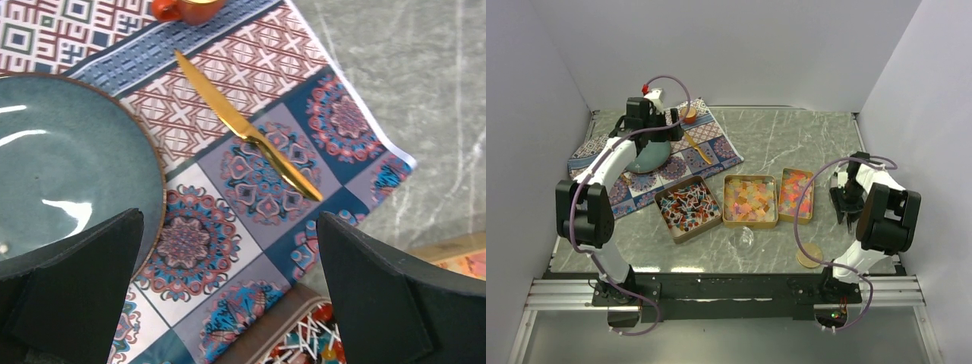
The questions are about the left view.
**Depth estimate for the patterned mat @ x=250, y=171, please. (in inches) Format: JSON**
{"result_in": 12.8}

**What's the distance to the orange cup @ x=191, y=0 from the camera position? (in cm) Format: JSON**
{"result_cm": 26.9}

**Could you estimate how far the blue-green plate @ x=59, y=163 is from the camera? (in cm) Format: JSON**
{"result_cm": 27.7}

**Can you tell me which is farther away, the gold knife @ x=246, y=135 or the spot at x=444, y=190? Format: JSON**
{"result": "spot at x=444, y=190"}

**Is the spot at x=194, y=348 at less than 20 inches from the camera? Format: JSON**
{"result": true}

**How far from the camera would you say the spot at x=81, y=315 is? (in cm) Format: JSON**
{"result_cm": 9.4}

